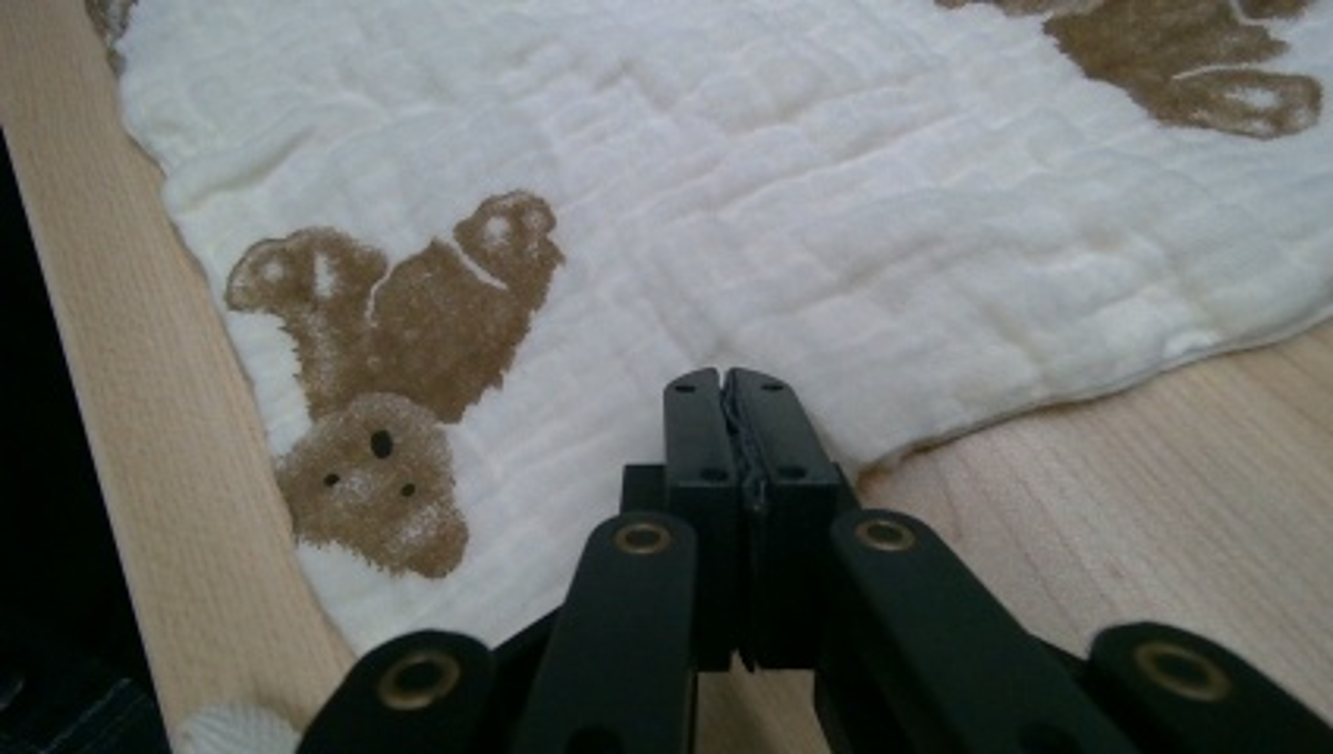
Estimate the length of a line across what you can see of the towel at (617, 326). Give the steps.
Physical size ≈ 19.2 cm
Opposite edges: (227, 326), (1303, 326)
Apparent size = 1303 − 227 = 1076 px
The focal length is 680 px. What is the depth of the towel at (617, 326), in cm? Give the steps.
Depth = focal length × physical size ÷ apparent size = 680 × 19.2 ÷ 1076 = 12.1 cm
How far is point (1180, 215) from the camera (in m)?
0.122
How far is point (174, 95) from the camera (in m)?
0.159
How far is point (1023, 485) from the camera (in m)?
0.107
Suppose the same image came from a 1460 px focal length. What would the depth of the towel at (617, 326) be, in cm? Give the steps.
Depth = focal length × physical size ÷ apparent size = 1460 × 19.2 ÷ 1076 = 26.1 cm
